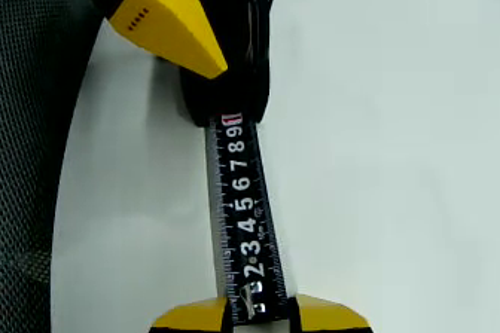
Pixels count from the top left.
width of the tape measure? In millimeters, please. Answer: The tape measure is approximately 24 mm in width.
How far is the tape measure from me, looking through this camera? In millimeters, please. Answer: The z-distance from the camera to the tape measure is 119 mm.
